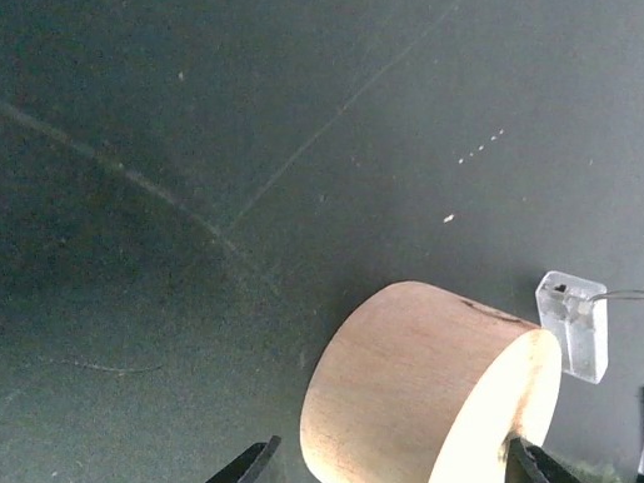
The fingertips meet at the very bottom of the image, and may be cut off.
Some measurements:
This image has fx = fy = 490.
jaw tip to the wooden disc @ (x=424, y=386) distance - 3.7 centimetres
